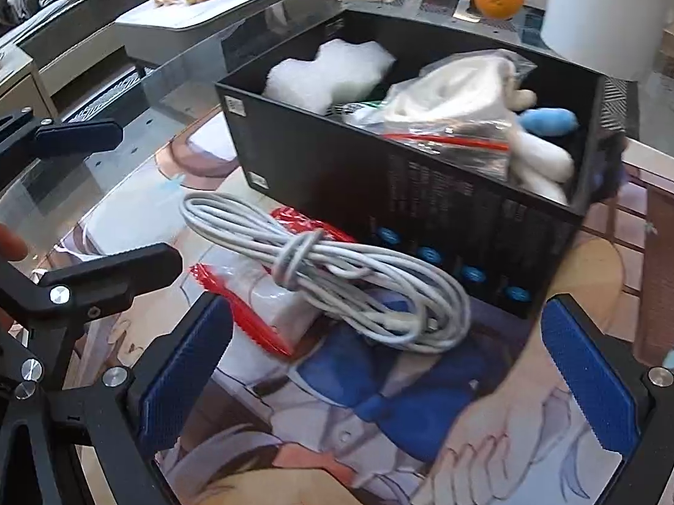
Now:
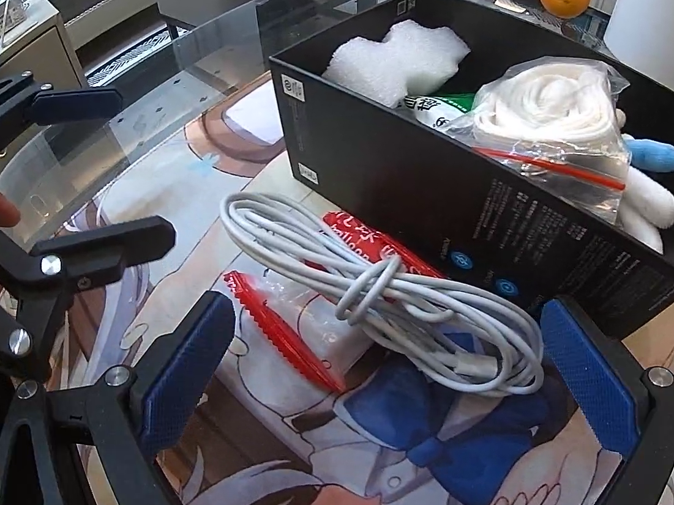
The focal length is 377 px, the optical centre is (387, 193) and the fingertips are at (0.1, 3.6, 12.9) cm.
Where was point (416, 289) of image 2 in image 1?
[336, 251]
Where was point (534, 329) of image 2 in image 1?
[453, 286]
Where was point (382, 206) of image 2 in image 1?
[319, 199]
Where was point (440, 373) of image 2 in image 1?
[371, 330]
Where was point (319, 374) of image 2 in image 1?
[271, 341]
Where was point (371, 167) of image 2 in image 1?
[309, 168]
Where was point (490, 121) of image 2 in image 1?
[396, 112]
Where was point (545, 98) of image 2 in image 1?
[445, 86]
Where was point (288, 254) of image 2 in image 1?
[232, 232]
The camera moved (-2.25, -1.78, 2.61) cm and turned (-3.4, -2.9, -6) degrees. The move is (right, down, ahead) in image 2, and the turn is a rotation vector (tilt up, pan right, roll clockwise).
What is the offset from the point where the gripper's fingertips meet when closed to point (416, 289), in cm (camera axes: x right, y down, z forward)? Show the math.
Match in image 1: (336, 251)
Lens distortion: small
With the camera's turn undone = (336, 251) rotated by (3.4, 2.9, 6) degrees = (351, 223)
Parallax in y = 223 − 289 = -66 px
Pixels from centre = 223 − 193 = 30 px
Depth = (focal length × move down − pixels from centre × move ahead) ÷ parallax = (377 × (-1.78) − 30 × 2.61) ÷ (-66) = (-671.06 − 78.3) ÷ (-66) = -749.36 ÷ (-66) = 11.4 cm
Right of the camera = (x − centre x) × depth ÷ focal length = (416 − 387) × 11.4 ÷ 377 = 0.9 cm
Down from the camera = (y − centre y) × depth ÷ focal length = (289 − 193) × 11.4 ÷ 377 = 2.9 cm
From the fingertips = (right, down, depth) − fingertips = (0.9, 2.9, 11.4) − (0.1, 3.6, 12.9) = (0.8, -0.7, -1.5) cm
Is that point where the fingertips would close? maybe
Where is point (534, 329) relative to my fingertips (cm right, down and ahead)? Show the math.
Match in image 1: (453, 286)
Lens distortion: too large to triangulate
Depth ≈ 11.8 cm
Right of the camera ≈ 5.1 cm
Down from the camera ≈ 4.8 cm
From the fingertips = (right, down, depth) − fingertips = (5.1, 4.8, 11.8) − (0.1, 3.6, 12.9) = (5.0, 1.2, -1.1) cm
Is that point where the fingertips would close? no
